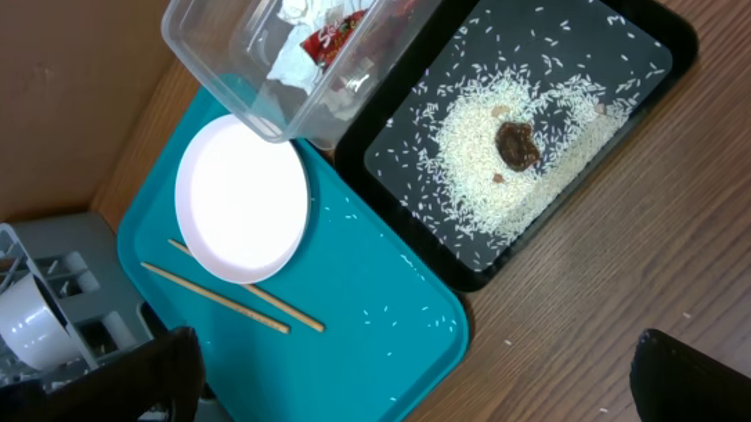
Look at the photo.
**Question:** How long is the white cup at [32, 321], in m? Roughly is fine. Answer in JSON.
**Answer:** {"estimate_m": 0.10}

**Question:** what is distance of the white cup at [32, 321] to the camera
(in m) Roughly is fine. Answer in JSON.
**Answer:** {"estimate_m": 0.48}

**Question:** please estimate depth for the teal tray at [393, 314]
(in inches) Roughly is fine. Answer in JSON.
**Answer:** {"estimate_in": 18}

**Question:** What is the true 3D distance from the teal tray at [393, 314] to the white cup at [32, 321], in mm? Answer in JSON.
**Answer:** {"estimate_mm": 395}

